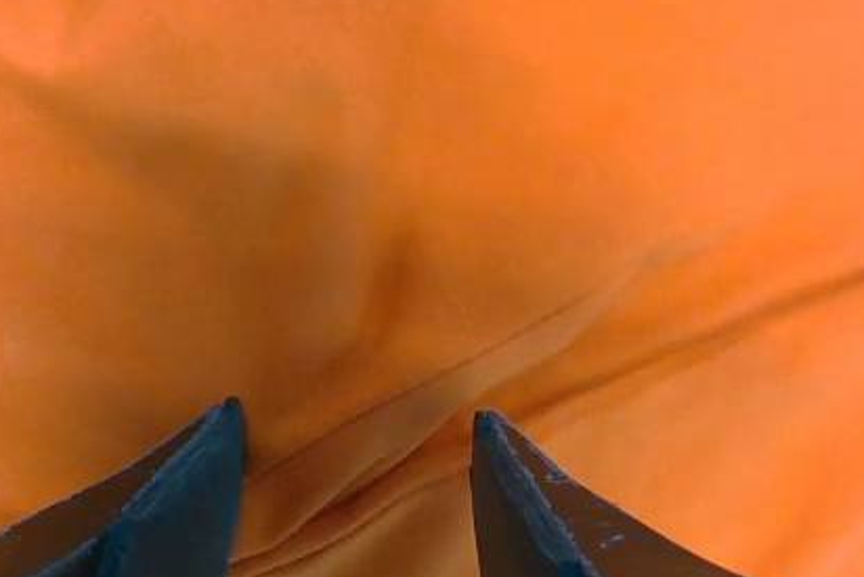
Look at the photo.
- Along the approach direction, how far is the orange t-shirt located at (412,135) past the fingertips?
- It's 1.7 in.
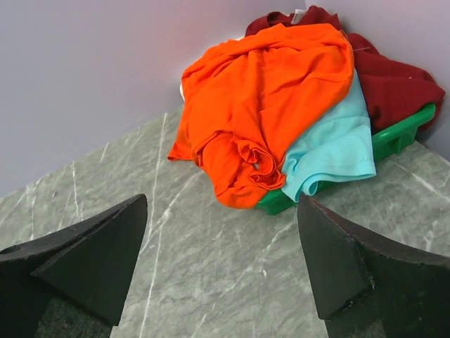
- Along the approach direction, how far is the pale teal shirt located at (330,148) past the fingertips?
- It's 5.3 in.
